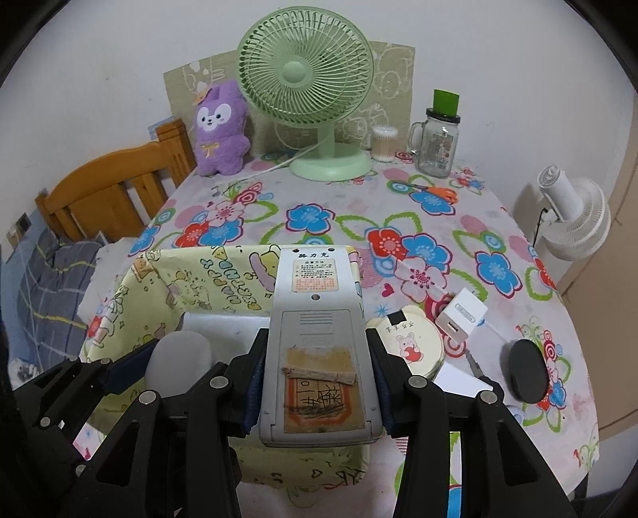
The estimated depth of the point at x=241, y=141 from the camera is 45.8 centimetres.
The camera sees the point at x=406, y=220 at a depth of 35.0 centimetres.
The white charger near x=461, y=315 has a depth from the camera of 21.1 centimetres.
The calculator near x=317, y=338 is at a depth of 10.3 centimetres.
Straight-line distance, the white charger near x=461, y=315 to the calculator near x=317, y=338: 17.9 centimetres.
